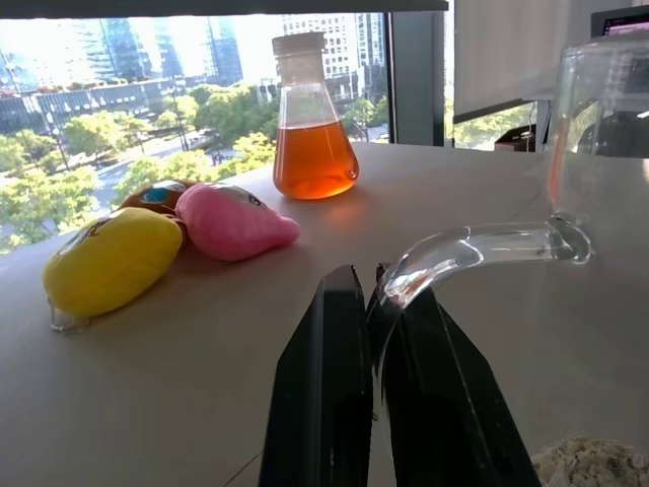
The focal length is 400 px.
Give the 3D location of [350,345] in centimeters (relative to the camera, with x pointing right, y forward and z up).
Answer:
(0.4, 6.7, -1.7)

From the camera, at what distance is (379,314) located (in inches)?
3.13

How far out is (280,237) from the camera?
0.33 metres

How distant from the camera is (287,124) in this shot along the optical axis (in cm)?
42.0

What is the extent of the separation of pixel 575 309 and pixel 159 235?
25.6 centimetres

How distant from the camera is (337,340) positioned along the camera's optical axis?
0.223 feet

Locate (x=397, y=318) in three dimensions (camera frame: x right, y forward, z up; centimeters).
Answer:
(1.3, 7.4, -1.3)

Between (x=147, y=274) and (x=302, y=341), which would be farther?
(x=147, y=274)

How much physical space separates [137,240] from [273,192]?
260 mm

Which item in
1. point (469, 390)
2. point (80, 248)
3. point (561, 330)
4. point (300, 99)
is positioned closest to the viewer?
point (469, 390)

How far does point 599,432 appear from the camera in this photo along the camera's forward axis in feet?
0.42

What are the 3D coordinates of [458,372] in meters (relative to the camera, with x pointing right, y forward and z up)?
(0.021, 0.064, -0.020)

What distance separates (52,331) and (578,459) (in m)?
0.32

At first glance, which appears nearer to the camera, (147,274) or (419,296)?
(419,296)

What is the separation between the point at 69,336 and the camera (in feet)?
0.94

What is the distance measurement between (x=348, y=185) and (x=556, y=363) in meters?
0.33

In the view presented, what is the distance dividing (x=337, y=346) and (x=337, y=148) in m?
0.38

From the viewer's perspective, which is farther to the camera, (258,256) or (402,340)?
(258,256)

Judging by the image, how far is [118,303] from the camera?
288 mm

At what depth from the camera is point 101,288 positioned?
0.28 m

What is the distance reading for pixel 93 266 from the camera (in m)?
0.28

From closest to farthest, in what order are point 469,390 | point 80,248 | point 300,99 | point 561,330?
point 469,390, point 561,330, point 80,248, point 300,99

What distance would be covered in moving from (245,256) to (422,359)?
26.6 cm
